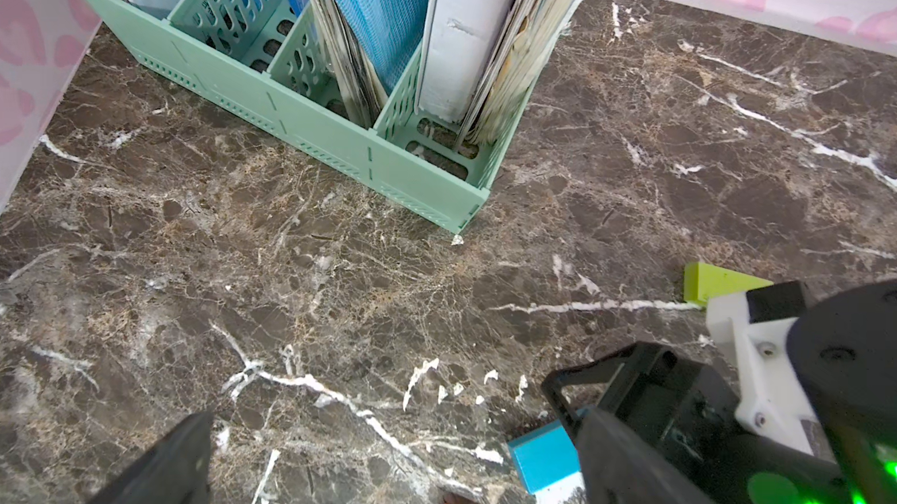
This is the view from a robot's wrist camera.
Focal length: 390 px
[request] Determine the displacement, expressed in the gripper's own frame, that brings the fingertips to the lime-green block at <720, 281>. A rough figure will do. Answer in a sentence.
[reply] It's 10 inches right, 4 inches down and 7 inches forward in the gripper's frame.
